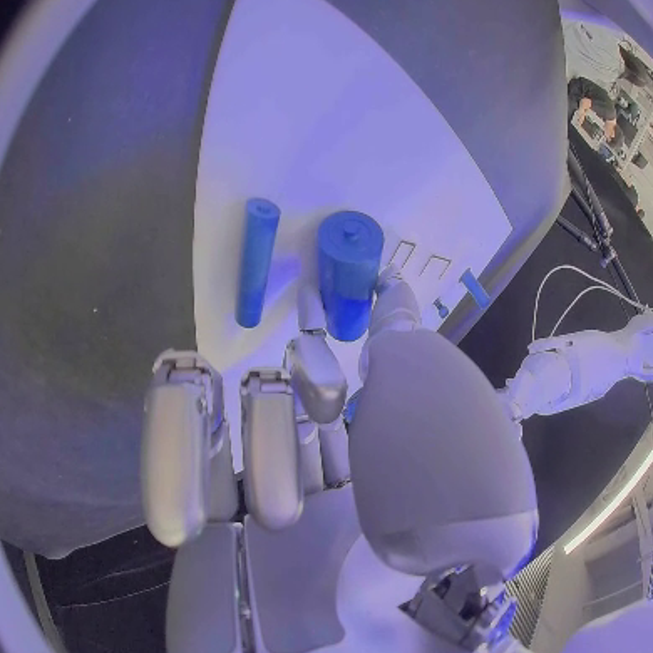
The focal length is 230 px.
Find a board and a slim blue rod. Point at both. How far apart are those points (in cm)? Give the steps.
Board: at (354, 102), depth ≈ 7.1 cm
Slim blue rod: at (257, 260), depth ≈ 8.4 cm
Difference in the image plane ≈ 6.5 cm
Depth difference = 8.4 - 7.1 = 1.3 cm
Straight-line distance = √(difference in the image plane² + depth difference²) = √(6.5² + 1.3²) = 6.6 cm
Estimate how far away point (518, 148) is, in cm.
15.3
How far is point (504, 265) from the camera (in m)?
0.41
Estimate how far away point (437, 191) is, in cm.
13.9
